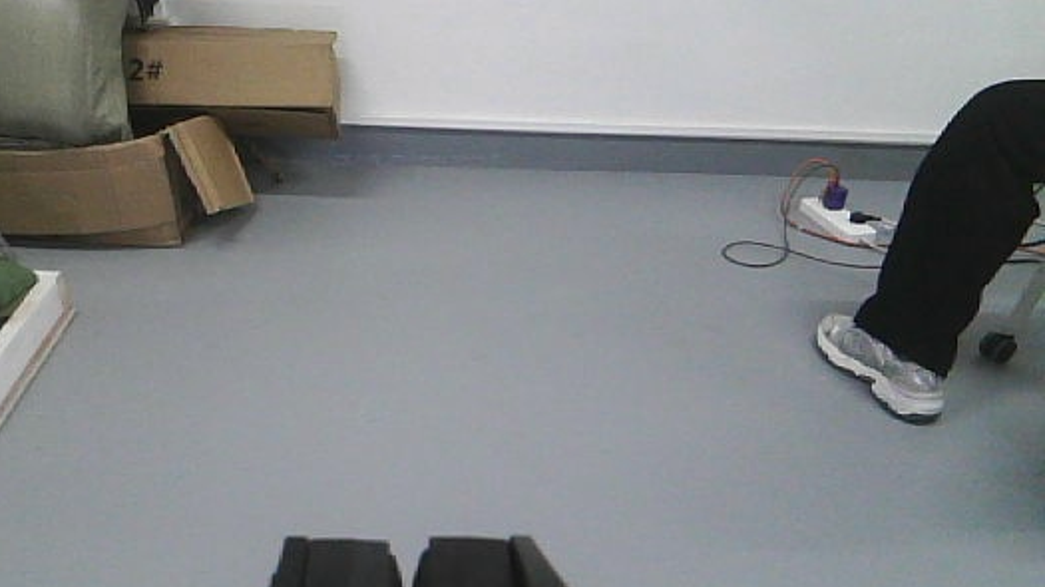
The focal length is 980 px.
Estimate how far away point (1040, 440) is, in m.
1.71
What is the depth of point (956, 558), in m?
1.45
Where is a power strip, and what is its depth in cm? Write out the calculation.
Pixel: (835, 221)
Opposite edges: (800, 208), (876, 236)
Apparent size = √((876 − 800)² + (236 − 208)²) = 81 px
True size ≈ 19.1 cm
Distance = focal length × true size ÷ apparent size = 980 × 19.1 ÷ 81 = 231.1 cm
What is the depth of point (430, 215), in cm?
245.8
